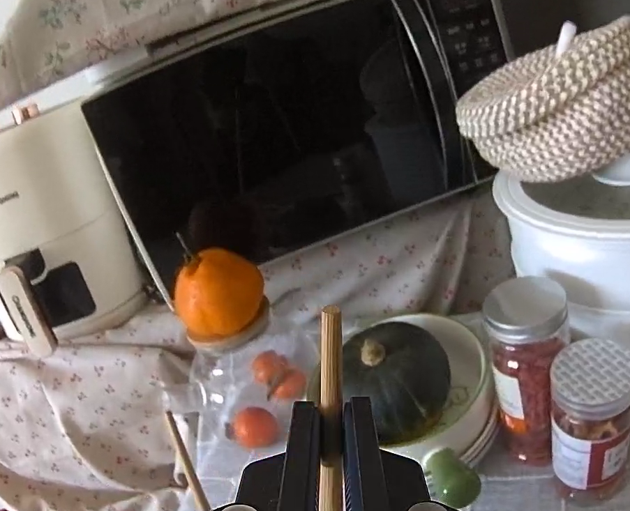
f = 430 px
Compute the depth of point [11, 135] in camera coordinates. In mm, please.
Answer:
516 millimetres.
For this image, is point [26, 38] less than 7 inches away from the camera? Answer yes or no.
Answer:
No.
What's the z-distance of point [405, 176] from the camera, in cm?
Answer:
56.1 centimetres.
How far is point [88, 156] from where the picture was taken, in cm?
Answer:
58.3 centimetres.
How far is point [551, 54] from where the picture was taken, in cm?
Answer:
37.2 centimetres.
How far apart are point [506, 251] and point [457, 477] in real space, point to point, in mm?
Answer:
415 millimetres.
